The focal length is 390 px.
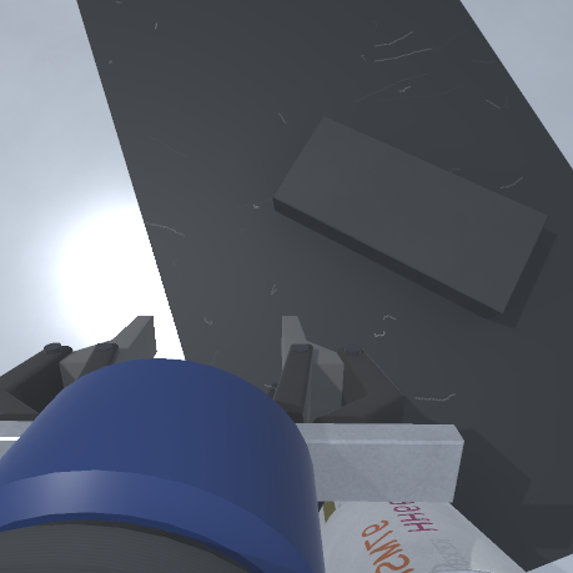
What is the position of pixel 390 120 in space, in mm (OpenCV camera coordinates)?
(66, -106, 245)

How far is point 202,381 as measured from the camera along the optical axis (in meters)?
0.067

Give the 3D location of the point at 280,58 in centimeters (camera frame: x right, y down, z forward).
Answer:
(-0.4, -15.6, 26.0)

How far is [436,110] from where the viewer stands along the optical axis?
0.245m

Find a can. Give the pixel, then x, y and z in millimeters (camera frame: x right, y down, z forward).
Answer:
[423,568], at (35, 71, 102)

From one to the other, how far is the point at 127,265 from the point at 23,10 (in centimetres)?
22.9

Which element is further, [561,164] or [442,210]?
[561,164]

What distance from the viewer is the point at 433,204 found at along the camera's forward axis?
0.689 feet

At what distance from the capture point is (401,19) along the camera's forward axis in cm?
26.2

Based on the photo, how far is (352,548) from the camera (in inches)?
5.12

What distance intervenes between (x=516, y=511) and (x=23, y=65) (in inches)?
16.25

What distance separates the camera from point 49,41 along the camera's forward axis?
0.273 meters

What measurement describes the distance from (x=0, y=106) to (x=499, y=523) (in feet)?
1.298

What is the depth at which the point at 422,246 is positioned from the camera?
0.205 m

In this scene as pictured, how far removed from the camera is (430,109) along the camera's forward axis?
24.6 cm

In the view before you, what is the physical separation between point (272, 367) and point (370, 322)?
0.196ft
